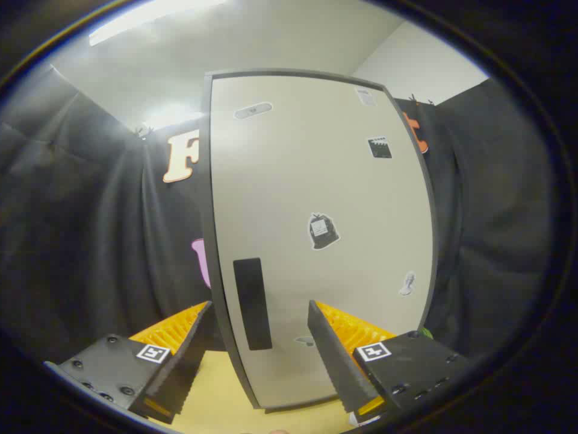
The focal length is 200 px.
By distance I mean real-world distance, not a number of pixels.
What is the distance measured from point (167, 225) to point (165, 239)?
7.2cm

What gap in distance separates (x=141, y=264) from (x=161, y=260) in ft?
0.33

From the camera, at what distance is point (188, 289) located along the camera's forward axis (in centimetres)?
71.7

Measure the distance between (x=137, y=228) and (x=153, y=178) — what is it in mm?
300

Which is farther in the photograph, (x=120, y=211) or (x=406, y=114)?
(x=406, y=114)

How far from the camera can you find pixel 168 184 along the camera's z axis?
79.0cm

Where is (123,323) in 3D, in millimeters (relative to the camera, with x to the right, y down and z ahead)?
(-641, 483, 454)

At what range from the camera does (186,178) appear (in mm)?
801

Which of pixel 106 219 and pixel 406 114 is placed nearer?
pixel 106 219

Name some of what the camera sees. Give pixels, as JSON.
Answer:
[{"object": "dark rectangular recessed handle", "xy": [252, 304]}, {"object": "shoe cabinet", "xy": [322, 229]}, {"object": "pale ceiling", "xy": [250, 42]}, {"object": "bright strip light", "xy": [147, 18]}]

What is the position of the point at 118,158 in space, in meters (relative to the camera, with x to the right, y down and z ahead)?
(-0.768, -0.329, 0.617)

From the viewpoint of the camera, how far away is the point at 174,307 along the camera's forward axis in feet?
2.28

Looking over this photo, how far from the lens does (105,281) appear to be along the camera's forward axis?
0.46 metres

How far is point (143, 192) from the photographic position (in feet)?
2.45

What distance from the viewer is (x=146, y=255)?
69.2 centimetres

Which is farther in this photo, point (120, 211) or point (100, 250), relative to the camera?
point (120, 211)

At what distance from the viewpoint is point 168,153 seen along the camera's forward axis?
82.1cm

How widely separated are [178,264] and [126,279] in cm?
25.9
